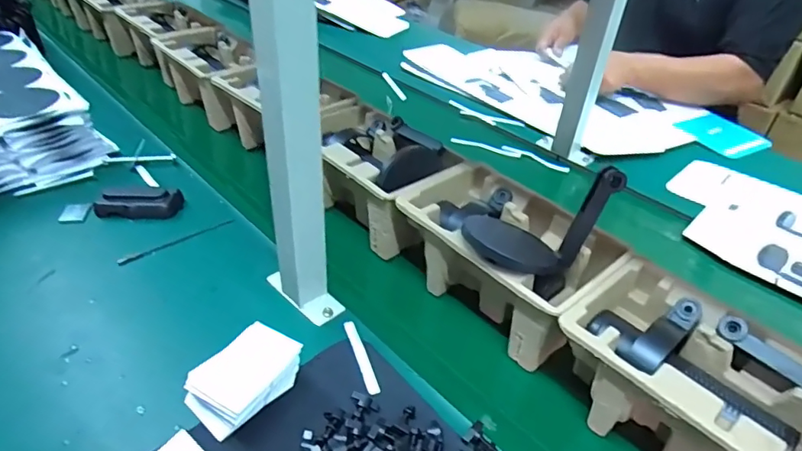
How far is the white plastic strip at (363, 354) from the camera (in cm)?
52.6
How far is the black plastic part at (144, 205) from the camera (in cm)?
69.1
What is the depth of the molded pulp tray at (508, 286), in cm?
58.5
